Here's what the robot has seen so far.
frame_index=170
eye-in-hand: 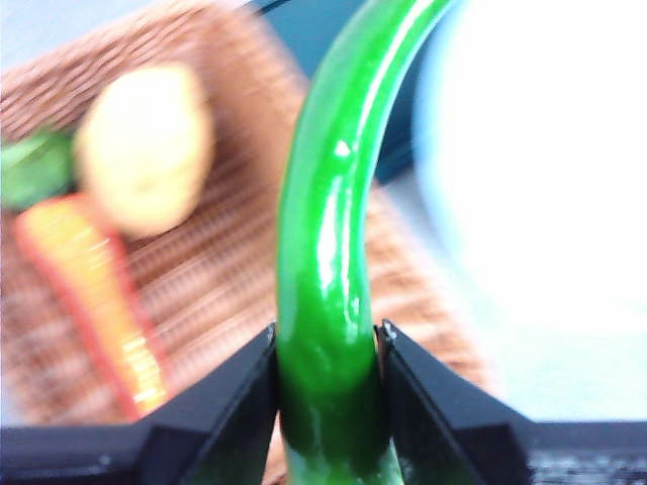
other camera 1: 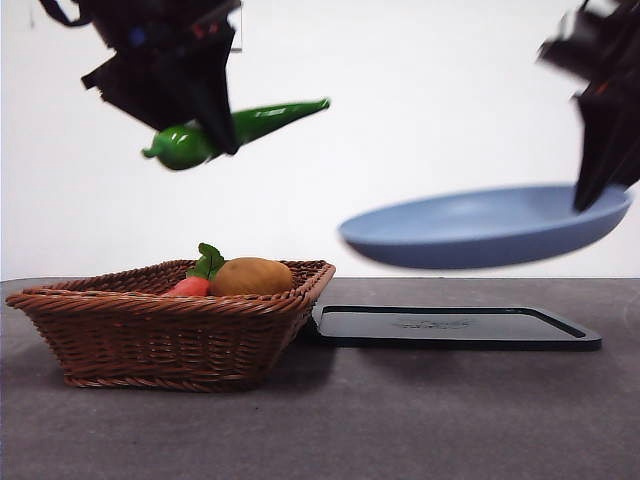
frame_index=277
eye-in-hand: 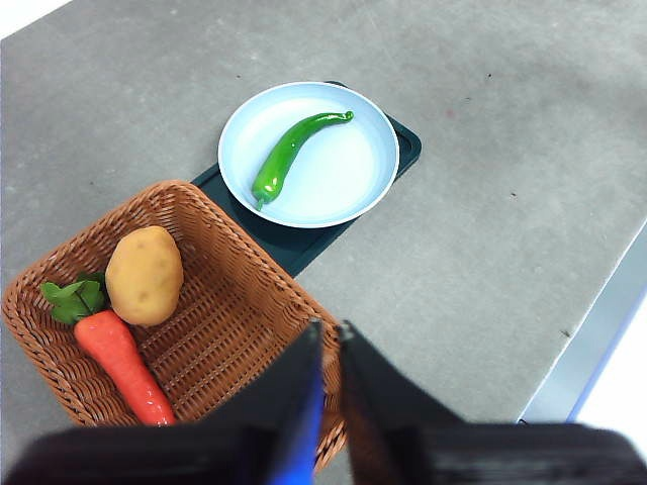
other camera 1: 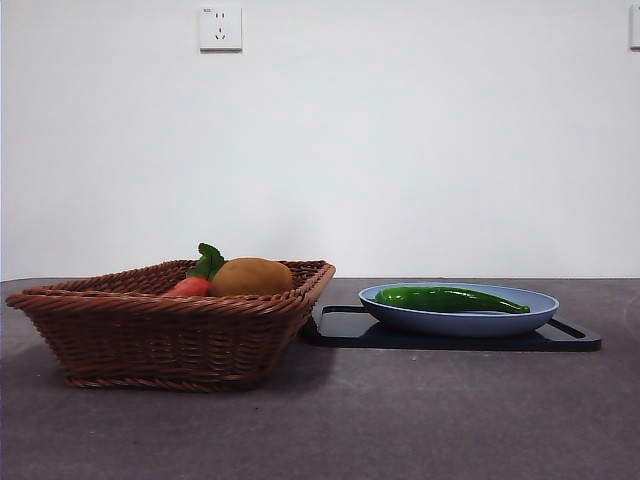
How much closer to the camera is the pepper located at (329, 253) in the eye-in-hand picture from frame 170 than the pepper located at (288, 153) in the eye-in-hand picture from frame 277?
41.6 cm
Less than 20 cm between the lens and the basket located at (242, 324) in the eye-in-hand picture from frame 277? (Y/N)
N
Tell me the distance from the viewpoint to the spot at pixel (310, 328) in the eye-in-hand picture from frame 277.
12.2 cm
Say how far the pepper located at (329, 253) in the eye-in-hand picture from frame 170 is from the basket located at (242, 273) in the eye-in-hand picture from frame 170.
19.9 cm
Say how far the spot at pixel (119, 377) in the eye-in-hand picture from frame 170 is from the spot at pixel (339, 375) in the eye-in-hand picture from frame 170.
18.5 cm
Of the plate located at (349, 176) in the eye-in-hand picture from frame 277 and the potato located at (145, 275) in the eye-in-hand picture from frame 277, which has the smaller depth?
the potato
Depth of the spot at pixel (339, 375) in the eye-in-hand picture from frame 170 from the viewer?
9.6 cm
